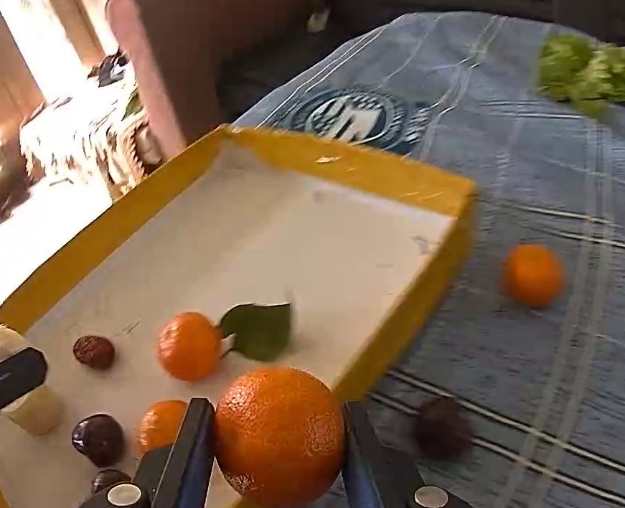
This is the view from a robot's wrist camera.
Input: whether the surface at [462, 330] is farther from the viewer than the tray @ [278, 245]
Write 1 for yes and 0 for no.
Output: 0
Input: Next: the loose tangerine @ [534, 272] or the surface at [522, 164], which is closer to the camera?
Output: The loose tangerine @ [534, 272]
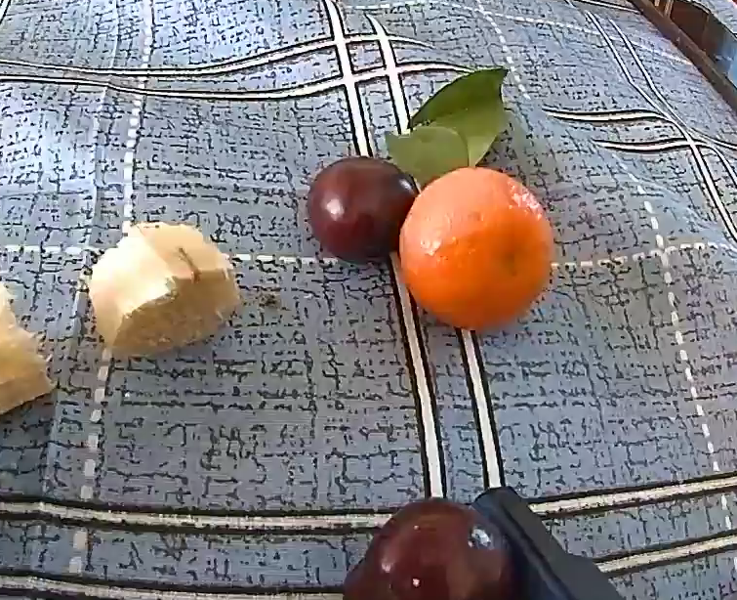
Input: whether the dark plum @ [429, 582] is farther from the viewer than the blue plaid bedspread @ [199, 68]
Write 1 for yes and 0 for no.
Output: 0
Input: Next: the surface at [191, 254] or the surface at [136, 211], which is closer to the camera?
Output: The surface at [191, 254]
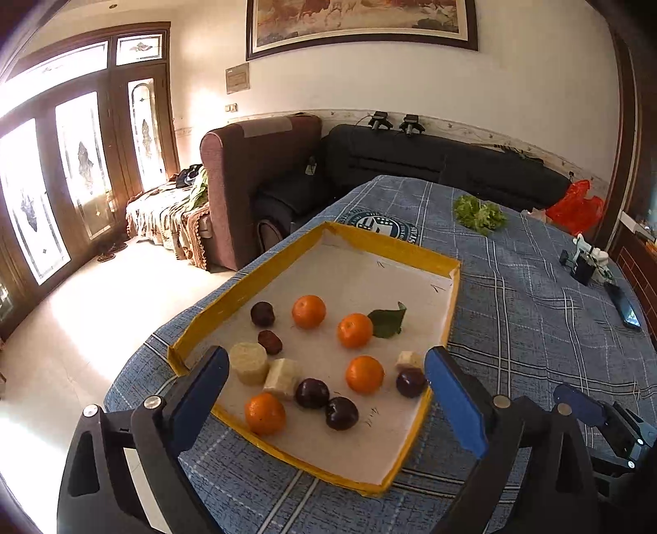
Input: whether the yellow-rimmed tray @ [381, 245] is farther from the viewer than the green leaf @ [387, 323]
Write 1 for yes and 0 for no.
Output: 1
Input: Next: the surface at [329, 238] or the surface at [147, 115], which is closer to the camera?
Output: The surface at [329, 238]
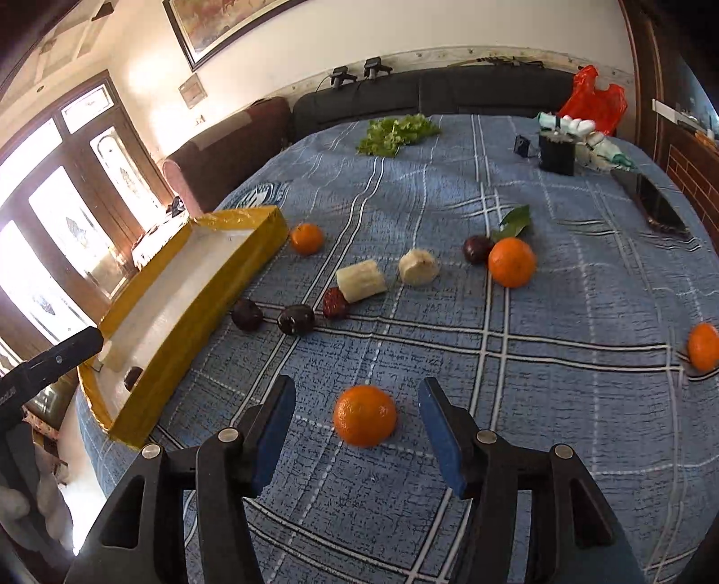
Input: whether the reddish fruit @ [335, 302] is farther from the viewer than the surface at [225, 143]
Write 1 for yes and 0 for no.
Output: 0
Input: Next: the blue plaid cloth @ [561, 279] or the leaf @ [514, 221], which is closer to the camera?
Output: The blue plaid cloth
